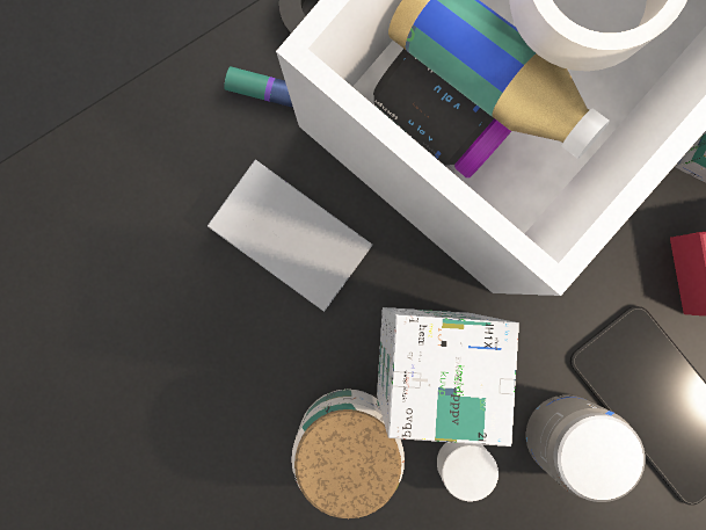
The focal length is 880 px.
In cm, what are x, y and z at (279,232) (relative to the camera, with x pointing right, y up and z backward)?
(-5.6, 2.5, -66.9)

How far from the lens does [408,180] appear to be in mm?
517

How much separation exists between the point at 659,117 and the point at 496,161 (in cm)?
15.9

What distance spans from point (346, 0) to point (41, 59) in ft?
3.97

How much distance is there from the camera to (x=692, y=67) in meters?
0.59

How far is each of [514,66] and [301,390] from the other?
11.58 inches

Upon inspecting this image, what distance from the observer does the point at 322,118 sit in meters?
0.56

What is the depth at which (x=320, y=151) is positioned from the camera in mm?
693

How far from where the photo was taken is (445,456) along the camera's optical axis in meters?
0.65

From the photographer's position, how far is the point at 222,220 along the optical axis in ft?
2.19

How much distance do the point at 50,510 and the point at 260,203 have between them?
29.6 centimetres

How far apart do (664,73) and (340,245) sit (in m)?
0.28

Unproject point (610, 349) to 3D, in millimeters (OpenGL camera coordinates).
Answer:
(197, -65, -682)

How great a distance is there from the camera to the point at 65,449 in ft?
2.25

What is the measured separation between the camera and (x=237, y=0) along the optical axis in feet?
5.04

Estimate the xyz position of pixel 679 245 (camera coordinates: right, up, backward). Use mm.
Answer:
(245, 15, -673)

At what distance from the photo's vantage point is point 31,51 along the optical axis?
5.024ft
